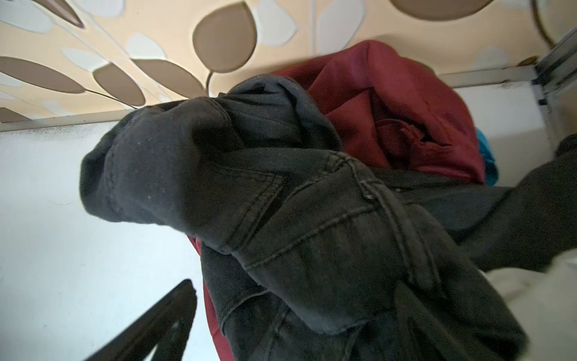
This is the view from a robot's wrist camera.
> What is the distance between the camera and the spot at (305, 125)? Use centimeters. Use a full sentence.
Measured from the camera, the spot at (305, 125) is 16.6 cm away.
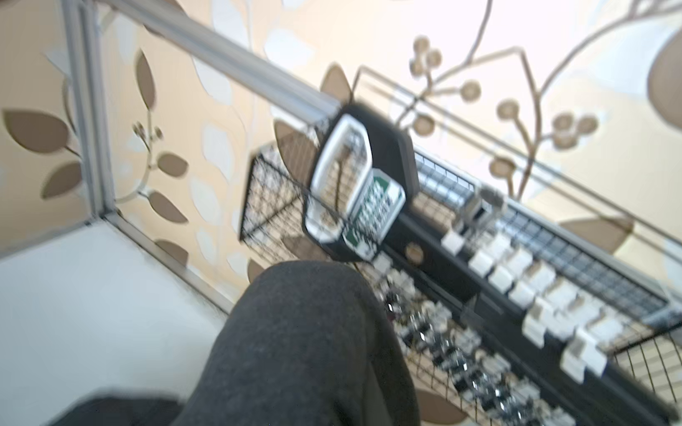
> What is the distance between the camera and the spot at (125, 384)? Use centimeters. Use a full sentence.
Measured from the camera, the spot at (125, 384) is 39.8 cm away.
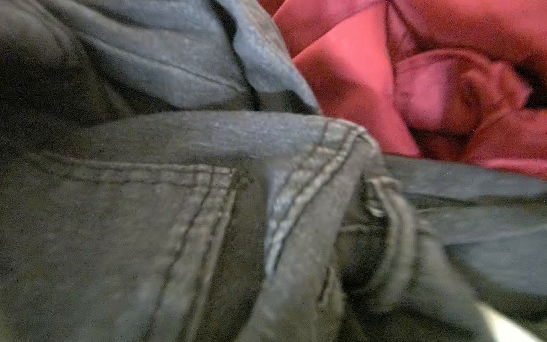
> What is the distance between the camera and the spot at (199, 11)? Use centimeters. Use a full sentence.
Measured from the camera, the spot at (199, 11) is 7.3 cm away.
